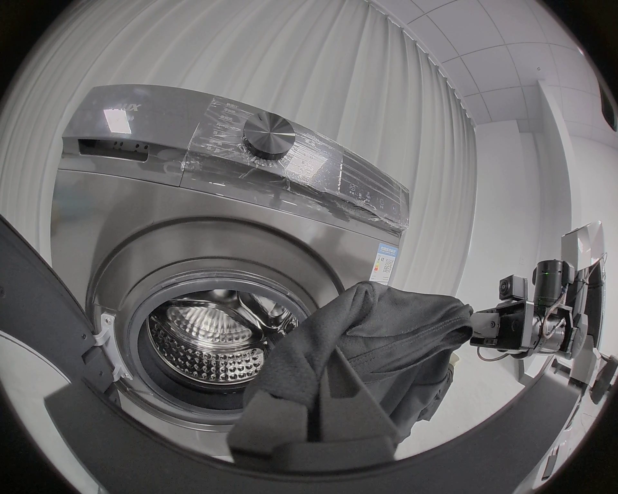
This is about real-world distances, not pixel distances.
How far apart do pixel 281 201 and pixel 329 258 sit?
0.107 metres

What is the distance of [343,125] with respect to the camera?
25.12 inches

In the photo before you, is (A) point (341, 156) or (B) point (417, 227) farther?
(B) point (417, 227)

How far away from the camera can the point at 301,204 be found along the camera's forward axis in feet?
0.682

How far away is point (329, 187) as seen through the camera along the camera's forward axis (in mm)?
214

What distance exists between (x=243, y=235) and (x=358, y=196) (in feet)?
0.561

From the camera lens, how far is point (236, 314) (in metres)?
0.499

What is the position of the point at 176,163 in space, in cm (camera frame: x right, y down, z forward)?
(-14.0, -8.9, 13.6)

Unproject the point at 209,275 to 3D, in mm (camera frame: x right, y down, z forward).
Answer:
(-121, 35, 183)

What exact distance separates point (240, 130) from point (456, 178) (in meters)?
1.861

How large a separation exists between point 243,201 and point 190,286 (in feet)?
0.399

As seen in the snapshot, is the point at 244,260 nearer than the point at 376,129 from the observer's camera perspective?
Yes

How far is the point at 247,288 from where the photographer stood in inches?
8.11

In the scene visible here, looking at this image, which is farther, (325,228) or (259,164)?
(325,228)

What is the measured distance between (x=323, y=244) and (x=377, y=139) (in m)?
0.789

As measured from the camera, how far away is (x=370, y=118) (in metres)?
0.706

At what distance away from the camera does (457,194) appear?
1.226m

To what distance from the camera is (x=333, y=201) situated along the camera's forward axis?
0.223 m

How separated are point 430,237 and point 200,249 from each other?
4.600ft

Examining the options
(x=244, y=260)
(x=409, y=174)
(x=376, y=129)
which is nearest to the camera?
(x=244, y=260)

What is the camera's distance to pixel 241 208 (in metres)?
0.179

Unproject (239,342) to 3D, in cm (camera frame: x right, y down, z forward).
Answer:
(-24.5, 33.8, 51.5)

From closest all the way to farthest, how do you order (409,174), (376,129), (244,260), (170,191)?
(170,191)
(244,260)
(376,129)
(409,174)
